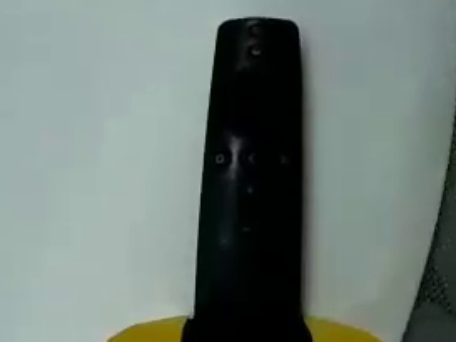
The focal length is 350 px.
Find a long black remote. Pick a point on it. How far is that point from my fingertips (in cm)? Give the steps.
Where the fingertips would meet: pixel (246, 281), depth ~ 12.4 cm
Long black remote: pixel (246, 327), depth ~ 10.2 cm
Ahead = object depth - fingertip depth = 10.2 - 12.4 = -2.2 cm
Right of the fingertips ~ 0.0 cm
Down from the fingertips ~ 0.8 cm
Total distance = sqrt(ahead**2 + right**2 + down**2) = sqrt((-2.2)**2 + 0.0**2 + 0.8**2) = 2.3 cm
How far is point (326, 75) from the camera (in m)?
0.156
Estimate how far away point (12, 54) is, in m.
0.170
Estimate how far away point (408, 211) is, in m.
0.135
